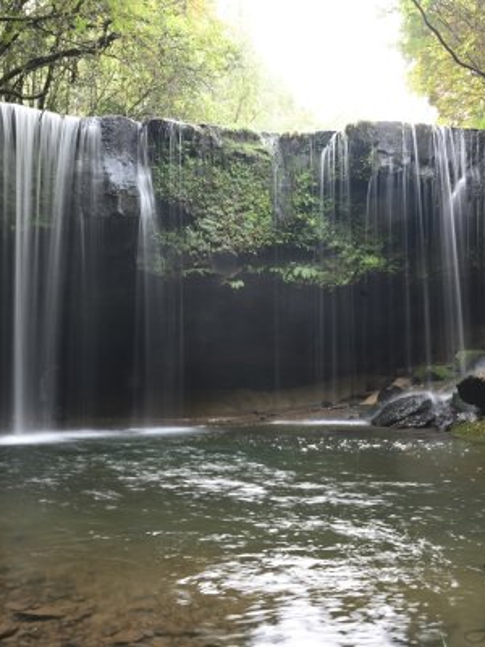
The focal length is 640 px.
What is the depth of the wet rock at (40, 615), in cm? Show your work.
Opposite edges: (14, 615), (66, 613)
Real span ≈ 24.0 cm
Apparent span = √((66 − 14)² + (615 − 613)²) = 52 px
Depth = focal length × real span ÷ apparent span = 640 × 24.0 ÷ 52 = 295.4 cm
